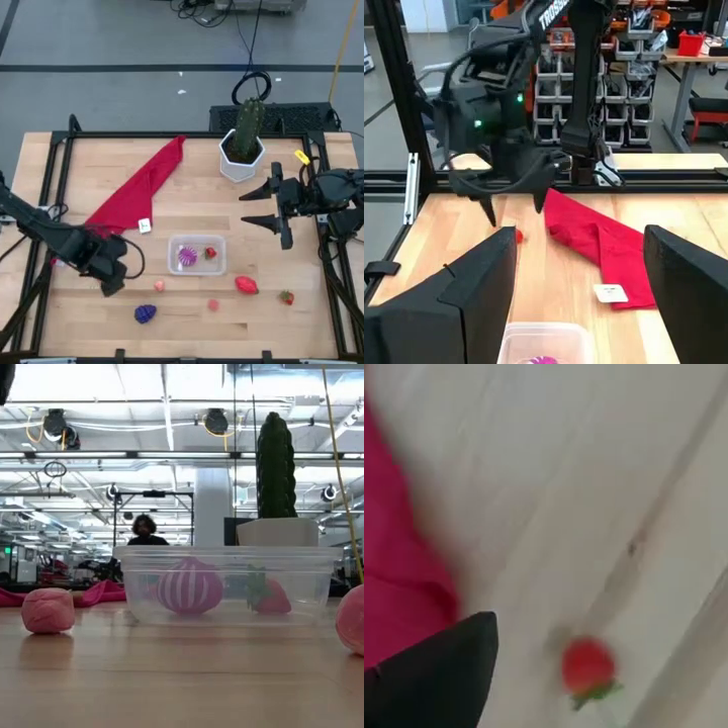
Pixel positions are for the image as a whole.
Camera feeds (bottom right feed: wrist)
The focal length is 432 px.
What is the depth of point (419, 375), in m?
0.185
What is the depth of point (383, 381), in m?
0.185
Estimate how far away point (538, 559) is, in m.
0.204
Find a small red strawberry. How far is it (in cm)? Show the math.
Position in the image: (587, 667)
Edges: (588, 636), (588, 698)
Apparent size = 698 - 636 = 62 px
Actual size ≈ 2.9 cm
Distance from the camera = focal length · actual size / apparent size = 432 · 2.9 / 62 = 20.2 cm
